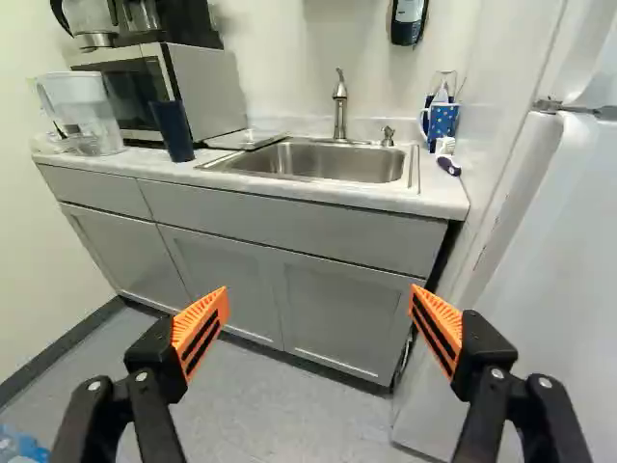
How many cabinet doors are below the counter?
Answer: Three cabinet doors
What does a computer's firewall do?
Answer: A firewall filters network traffic to block unwanted connections.
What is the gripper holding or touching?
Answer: The gripper is open and isn't holding or touching anything.
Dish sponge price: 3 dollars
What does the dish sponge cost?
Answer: The dish sponge costs 3 dollars.
How far from the counter at pixel column 440, row 200 is the cupboards at pixel column 289, row 289? Report lengths in m.
Answer: 0.515 metres
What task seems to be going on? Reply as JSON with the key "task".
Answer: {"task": "unclear, possibly about to handle something in the kitchen area"}
